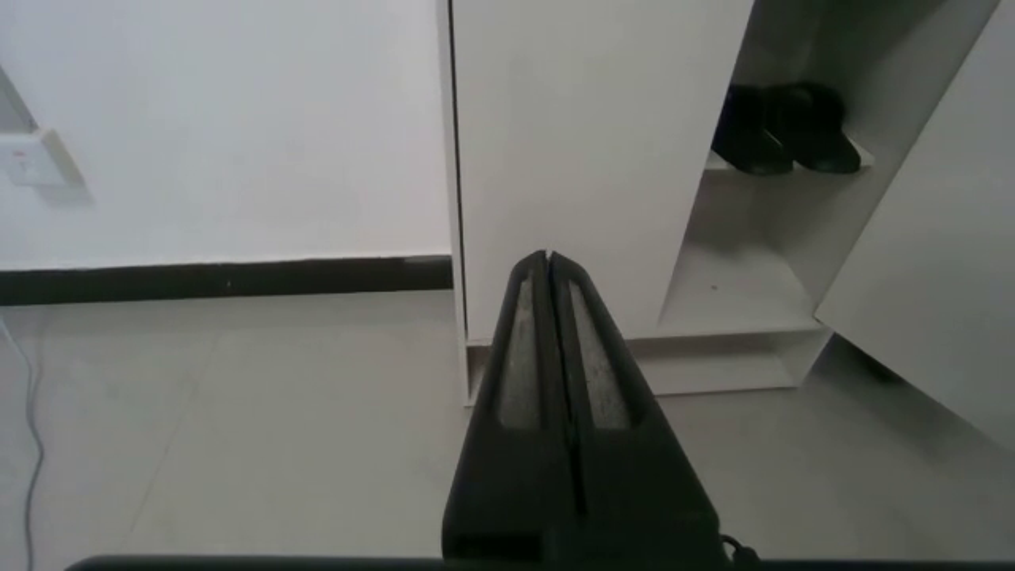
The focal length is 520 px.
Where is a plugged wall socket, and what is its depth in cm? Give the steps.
Location: (37, 160)
Opposite edges: (41, 129), (41, 184)
Apparent span = 184 − 129 = 55 px
Actual span ≈ 8.3 cm
Depth = focal length × actual span / apparent span = 520 × 8.3 / 55 = 78.5 cm
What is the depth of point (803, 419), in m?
0.80
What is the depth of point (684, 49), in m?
0.45
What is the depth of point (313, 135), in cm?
77.2
